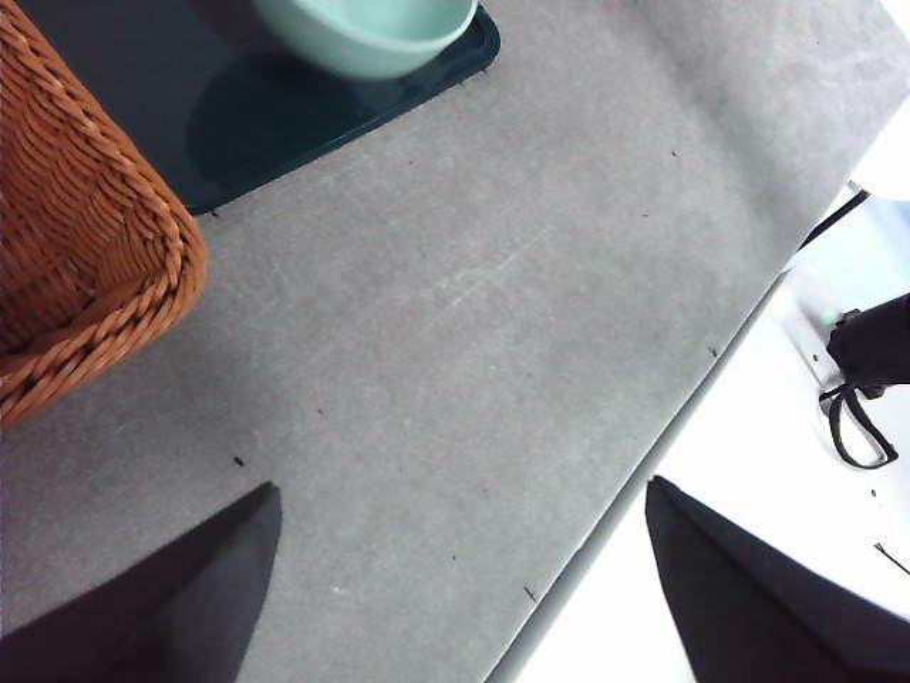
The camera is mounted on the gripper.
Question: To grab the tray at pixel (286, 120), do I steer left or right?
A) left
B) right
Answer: A

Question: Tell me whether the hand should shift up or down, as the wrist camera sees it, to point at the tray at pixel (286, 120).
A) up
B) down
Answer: A

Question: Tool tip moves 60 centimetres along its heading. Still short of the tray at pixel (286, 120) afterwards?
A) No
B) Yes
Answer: A

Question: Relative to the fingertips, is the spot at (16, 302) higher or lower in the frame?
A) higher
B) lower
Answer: A

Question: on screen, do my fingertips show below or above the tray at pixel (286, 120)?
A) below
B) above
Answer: A

